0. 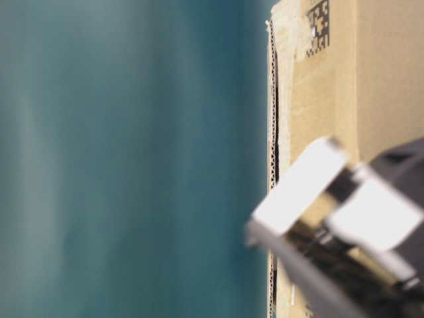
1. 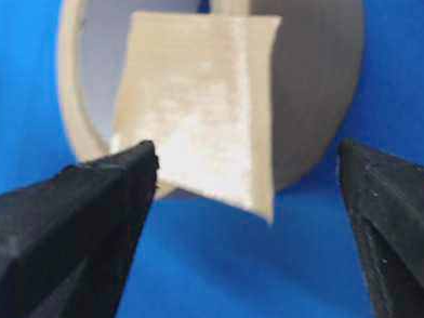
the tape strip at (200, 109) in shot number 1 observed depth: 19.1 centimetres
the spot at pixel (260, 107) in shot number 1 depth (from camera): 17.2 centimetres
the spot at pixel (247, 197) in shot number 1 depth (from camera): 17.6 centimetres
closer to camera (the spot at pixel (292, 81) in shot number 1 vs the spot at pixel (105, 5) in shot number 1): the spot at pixel (292, 81) in shot number 1
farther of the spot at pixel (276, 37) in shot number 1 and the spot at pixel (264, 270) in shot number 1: the spot at pixel (264, 270) in shot number 1
